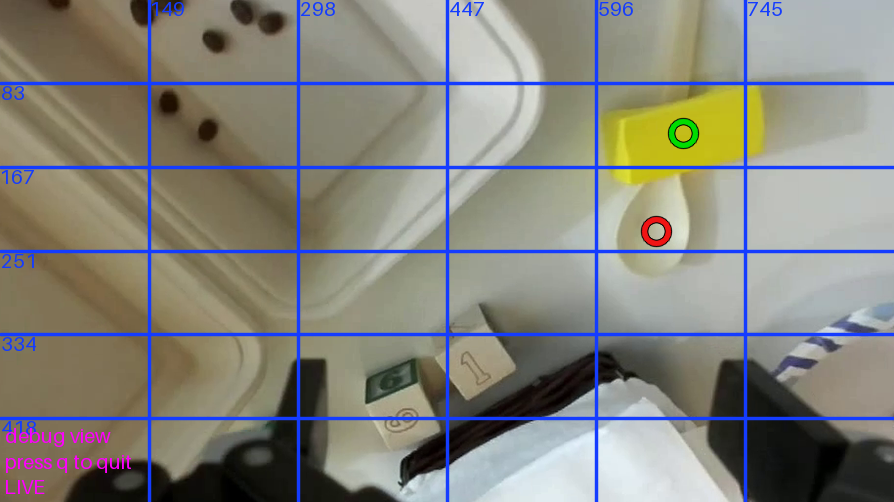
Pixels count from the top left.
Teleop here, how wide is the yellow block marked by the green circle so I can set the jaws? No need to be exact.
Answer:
3 centimetres
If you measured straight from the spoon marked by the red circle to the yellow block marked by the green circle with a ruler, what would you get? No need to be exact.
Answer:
6 centimetres
